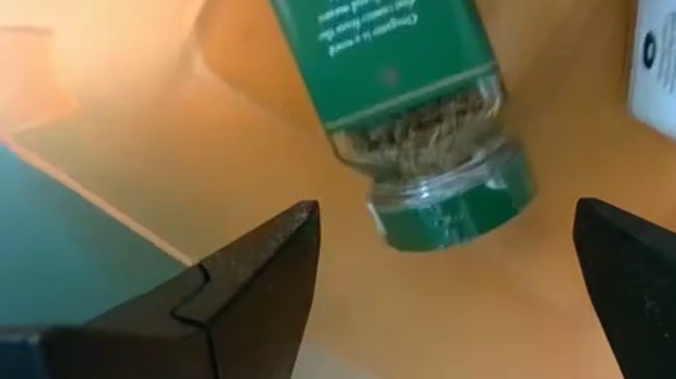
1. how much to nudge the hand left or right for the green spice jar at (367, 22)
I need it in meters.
0.018 meters to the left
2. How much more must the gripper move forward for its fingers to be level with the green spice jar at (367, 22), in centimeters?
1.6 centimeters
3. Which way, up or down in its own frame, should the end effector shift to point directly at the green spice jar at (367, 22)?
up
